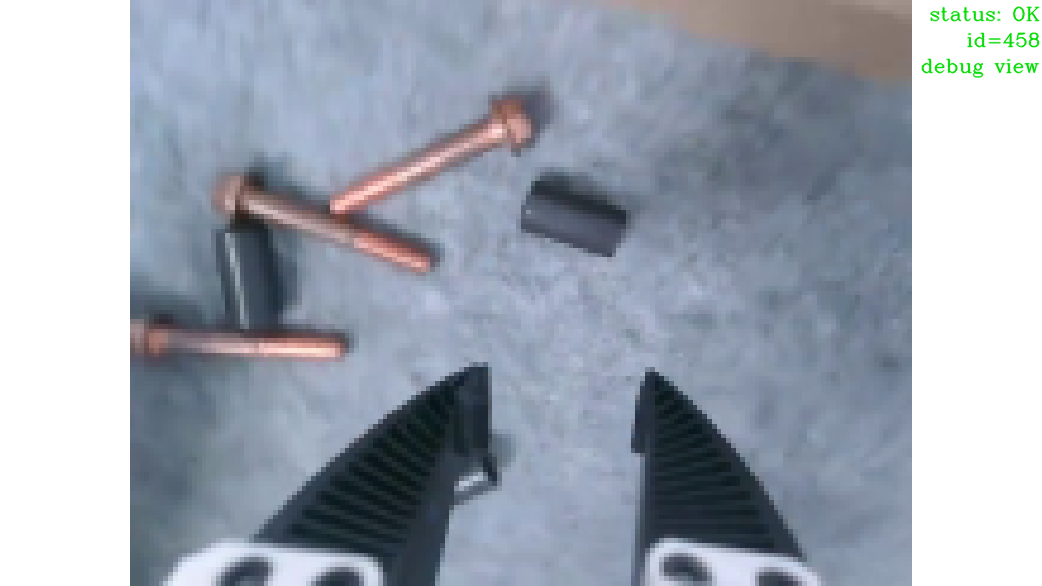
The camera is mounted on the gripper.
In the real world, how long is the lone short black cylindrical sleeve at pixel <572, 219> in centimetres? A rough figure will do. 3 centimetres.
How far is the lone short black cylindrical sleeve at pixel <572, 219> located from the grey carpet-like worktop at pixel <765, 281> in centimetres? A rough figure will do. 8 centimetres.
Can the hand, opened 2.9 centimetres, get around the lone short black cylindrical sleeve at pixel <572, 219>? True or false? True.
